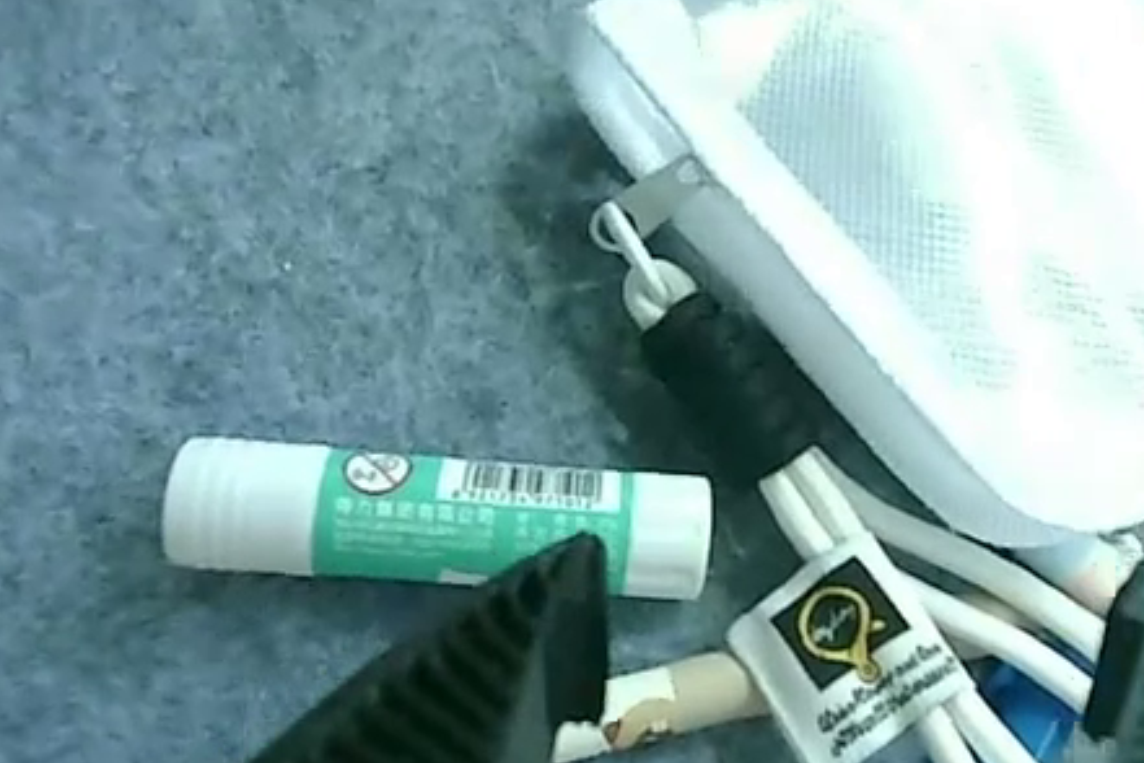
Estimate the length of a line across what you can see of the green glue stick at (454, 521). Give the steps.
Real size ~ 8.0 cm
Endpoints: (165, 499), (708, 541)
Apparent size = sqrt((708 - 165)**2 + (541 - 499)**2) = 545 px
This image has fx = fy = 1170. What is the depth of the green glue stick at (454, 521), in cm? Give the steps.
Distance from the camera = focal length * real size / apparent size = 1170 * 8.0 / 545 = 17.2 cm
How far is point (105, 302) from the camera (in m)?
0.196
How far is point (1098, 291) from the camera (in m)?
0.214
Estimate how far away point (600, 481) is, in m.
0.180
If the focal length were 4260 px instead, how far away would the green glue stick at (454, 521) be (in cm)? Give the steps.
Distance from the camera = focal length * real size / apparent size = 4260 * 8.0 / 545 = 62.5 cm
